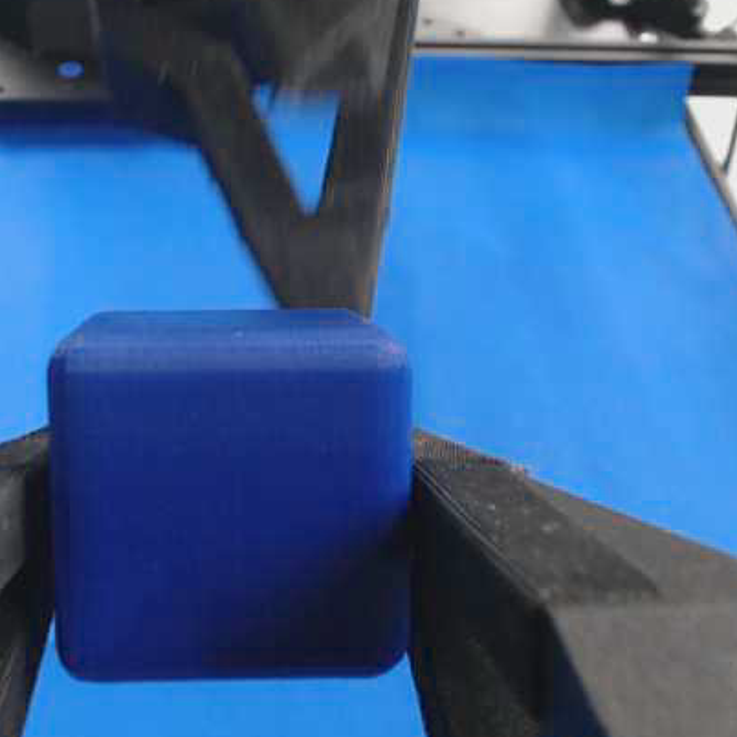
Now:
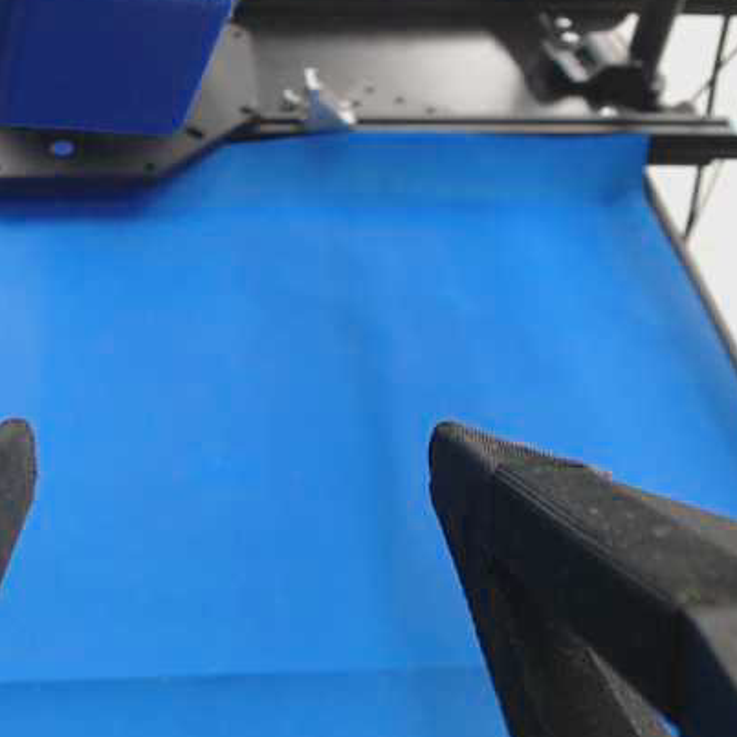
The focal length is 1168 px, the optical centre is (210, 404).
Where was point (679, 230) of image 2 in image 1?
[718, 163]
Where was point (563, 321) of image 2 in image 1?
[597, 262]
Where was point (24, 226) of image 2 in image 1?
[30, 152]
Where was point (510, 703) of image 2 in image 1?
on the gripper
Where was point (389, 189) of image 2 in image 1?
[415, 118]
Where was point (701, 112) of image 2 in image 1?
out of view
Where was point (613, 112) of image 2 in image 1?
[653, 38]
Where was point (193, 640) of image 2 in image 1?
hidden
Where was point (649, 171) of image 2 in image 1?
[691, 102]
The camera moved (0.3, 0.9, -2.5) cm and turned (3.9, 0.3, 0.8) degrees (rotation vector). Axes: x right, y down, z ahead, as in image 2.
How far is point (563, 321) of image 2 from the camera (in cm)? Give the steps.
Match in image 1: (597, 262)
Lens distortion: small
Without the rotation = (597, 262) rotated by (-3.9, -0.3, -0.8) degrees = (586, 337)
Shift in x = 586 − 563 = 23 px
Pixels from centre = 586 − 210 = 376 px
Depth = (focal length × move right − pixels from centre × move ahead) ÷ shift = (1168 × 0.3 − 376 × (-2.5)) ÷ 23 = (350.4 − (-940)) ÷ 23 = 1290.4 ÷ 23 = 56.1 cm
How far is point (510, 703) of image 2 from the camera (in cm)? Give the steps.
Match in image 1: it moves with the camera, so can't triangulate
Estimated depth ≈ 13.8 cm
